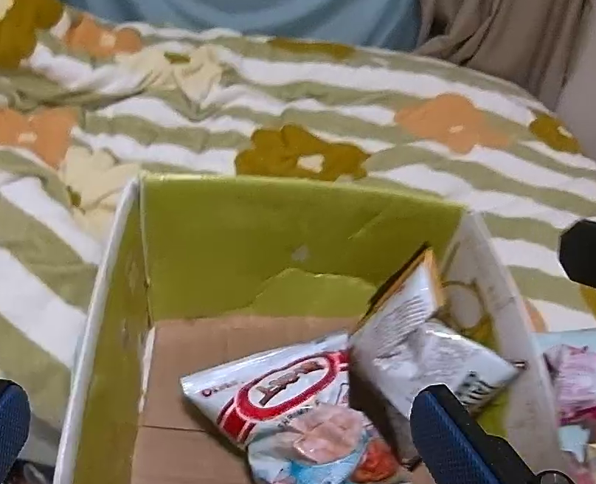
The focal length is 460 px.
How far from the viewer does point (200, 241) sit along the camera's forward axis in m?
0.32

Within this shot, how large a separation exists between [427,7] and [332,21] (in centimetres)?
34.5

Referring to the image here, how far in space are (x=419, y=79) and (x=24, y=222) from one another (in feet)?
3.14

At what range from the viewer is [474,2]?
112.4 cm

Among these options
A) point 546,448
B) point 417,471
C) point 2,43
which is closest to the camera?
point 546,448

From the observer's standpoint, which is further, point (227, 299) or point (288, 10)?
point (288, 10)

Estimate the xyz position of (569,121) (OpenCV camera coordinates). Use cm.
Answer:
(96.6, -41.6, 134.3)

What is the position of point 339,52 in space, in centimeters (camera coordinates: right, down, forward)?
(12.5, -50.8, 114.6)

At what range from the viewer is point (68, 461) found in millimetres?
160

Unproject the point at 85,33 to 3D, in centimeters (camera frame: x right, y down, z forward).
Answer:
(-48.5, -50.6, 91.2)

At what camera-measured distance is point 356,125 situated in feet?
3.10

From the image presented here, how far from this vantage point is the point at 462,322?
32.7 centimetres

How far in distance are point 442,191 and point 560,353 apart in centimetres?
49.8

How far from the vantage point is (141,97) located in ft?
2.91

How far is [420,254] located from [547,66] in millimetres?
1459

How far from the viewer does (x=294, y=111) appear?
37.35 inches

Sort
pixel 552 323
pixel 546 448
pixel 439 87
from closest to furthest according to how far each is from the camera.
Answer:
pixel 546 448 < pixel 552 323 < pixel 439 87

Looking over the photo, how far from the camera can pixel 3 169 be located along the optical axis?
2.006 ft

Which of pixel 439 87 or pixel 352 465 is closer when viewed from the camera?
pixel 352 465

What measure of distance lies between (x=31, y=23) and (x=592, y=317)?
50.03 inches

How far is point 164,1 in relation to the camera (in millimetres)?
1315

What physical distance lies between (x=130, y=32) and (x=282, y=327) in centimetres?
101.6

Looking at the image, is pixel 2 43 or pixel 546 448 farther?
pixel 2 43
